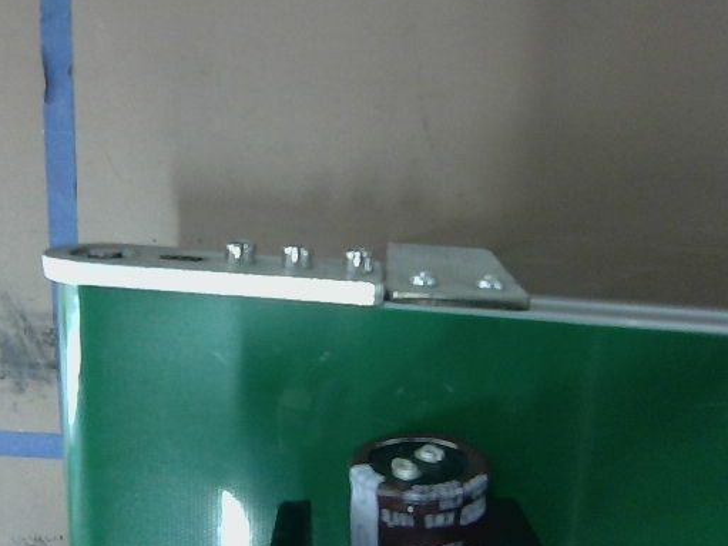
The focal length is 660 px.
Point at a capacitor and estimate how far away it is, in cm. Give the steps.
Location: (418, 486)
Edges: (351, 538), (485, 538)
Apparent size = 485 - 351 = 134 px
Actual size ≈ 2.9 cm
Distance from the camera = focal length · actual size / apparent size = 660 · 2.9 / 134 = 14.3 cm
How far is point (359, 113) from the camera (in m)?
0.21
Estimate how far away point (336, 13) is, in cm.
20.4
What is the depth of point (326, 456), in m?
0.16
